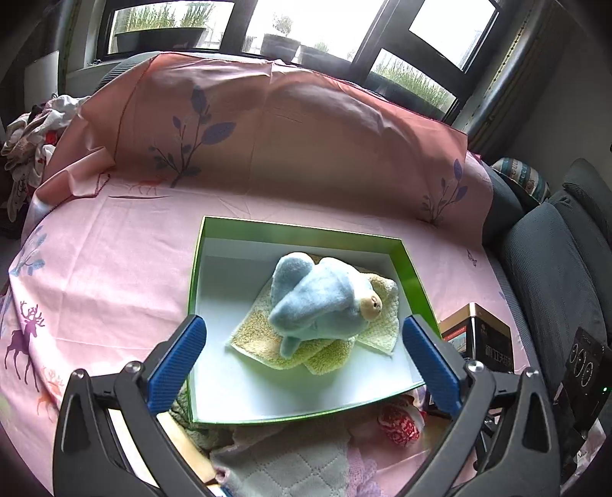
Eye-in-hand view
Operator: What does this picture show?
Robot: Two gripper jaws with blue pads reach toward an open green-rimmed box holding a light blue plush toy on a yellow towel, on a sofa covered with a pink patterned cloth beneath a window.
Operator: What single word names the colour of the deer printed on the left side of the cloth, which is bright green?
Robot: Purple
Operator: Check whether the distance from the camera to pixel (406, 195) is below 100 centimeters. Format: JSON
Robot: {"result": true}
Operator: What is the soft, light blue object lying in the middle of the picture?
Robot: A plush toy
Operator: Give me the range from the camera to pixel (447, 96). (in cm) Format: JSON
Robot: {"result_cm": 96.8}
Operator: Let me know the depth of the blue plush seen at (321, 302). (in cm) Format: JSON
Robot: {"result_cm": 17.9}
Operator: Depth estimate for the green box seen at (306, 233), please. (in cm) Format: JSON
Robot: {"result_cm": 27.7}
